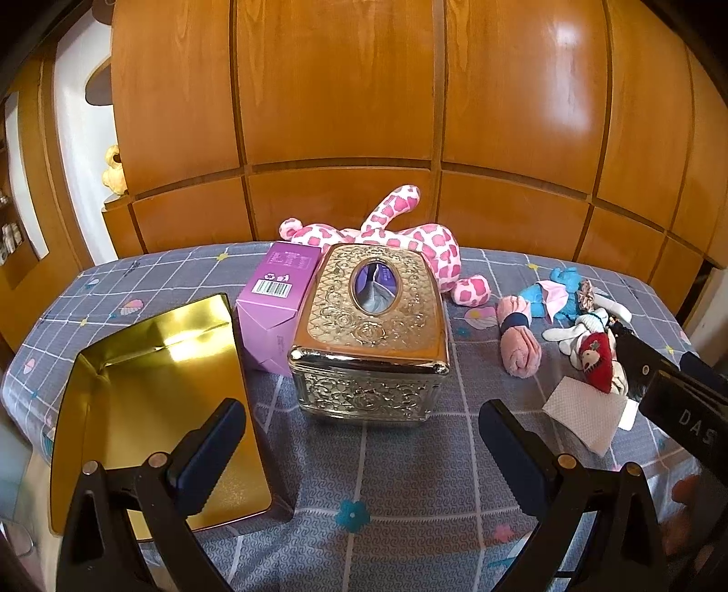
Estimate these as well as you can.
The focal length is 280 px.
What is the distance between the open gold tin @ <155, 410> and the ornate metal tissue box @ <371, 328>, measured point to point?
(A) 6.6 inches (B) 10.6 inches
B
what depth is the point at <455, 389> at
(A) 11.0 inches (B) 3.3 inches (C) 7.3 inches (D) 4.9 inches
A
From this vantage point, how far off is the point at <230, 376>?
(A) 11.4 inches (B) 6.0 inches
A
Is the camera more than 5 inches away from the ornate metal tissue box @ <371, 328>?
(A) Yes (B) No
A
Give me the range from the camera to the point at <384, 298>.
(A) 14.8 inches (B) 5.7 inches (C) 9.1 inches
C
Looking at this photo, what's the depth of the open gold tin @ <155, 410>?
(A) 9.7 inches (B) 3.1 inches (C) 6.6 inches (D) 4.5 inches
A
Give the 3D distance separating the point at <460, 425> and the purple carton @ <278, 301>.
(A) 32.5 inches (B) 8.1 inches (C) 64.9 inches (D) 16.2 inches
B
